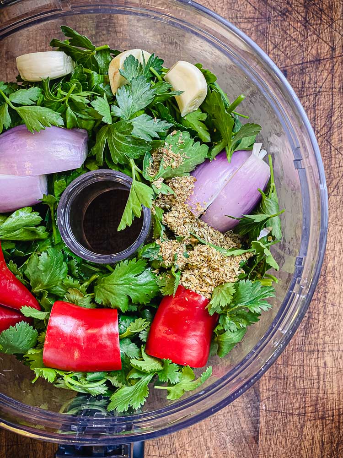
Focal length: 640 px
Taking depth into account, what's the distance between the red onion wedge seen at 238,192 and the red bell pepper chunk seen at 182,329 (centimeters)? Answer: Around 7.4 centimeters, point to point.
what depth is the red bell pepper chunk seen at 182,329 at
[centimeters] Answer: It's about 31.4 centimeters away.
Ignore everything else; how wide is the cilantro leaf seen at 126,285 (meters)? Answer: About 0.031 meters across.
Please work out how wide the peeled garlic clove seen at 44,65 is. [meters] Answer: Best guess: 0.013 meters.
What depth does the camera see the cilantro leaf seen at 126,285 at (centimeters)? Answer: 31.2 centimeters, roughly.
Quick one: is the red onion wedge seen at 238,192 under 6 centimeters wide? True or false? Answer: true
